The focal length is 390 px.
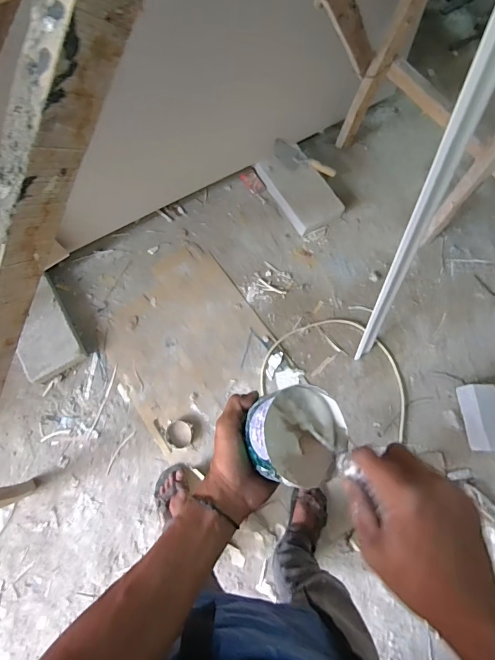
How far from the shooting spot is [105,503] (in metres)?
1.339

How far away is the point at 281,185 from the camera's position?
5.300 feet

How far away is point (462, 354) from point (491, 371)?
11.0cm

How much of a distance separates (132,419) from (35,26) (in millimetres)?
1300

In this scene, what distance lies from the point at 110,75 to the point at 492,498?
167.2cm

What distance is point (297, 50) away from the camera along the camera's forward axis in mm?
1409

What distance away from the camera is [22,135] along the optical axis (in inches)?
10.63

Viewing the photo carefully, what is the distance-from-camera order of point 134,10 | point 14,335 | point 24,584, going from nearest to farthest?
point 134,10, point 14,335, point 24,584

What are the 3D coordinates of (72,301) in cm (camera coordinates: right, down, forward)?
(-67.5, -11.1, 144.8)

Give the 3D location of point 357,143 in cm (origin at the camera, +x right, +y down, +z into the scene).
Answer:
(49.5, -85.7, 174.3)

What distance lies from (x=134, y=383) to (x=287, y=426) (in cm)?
103.3

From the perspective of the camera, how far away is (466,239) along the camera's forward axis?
169.4 cm

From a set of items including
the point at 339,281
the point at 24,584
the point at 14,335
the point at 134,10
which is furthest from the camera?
the point at 339,281

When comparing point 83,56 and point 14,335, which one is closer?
point 83,56

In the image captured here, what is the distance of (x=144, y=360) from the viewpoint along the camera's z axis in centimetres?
145.2

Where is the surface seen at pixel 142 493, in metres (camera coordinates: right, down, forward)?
(-0.354, 0.526, 1.363)

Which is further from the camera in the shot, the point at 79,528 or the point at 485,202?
the point at 485,202

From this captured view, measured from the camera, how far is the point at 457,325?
1.609m

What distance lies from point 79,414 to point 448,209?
145.9 cm

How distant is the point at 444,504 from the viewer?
333 millimetres

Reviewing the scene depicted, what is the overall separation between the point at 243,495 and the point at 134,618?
15.1 cm

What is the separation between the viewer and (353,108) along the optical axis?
1.468m

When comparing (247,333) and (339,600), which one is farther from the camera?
(247,333)
